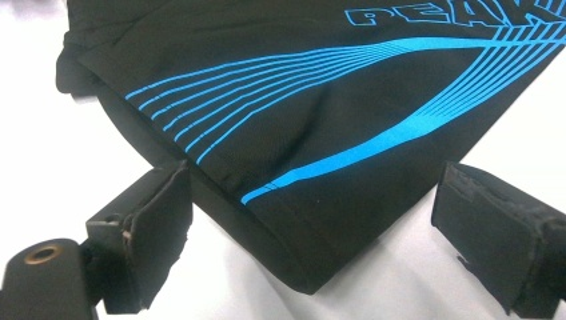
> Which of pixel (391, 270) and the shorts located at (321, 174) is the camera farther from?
the shorts located at (321, 174)
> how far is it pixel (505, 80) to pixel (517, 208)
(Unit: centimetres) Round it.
14 centimetres
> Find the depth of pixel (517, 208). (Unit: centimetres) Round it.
6 centimetres
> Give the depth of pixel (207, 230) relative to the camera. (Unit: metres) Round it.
0.13 metres
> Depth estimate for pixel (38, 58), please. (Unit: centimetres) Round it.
23 centimetres
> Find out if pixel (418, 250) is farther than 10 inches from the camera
nope
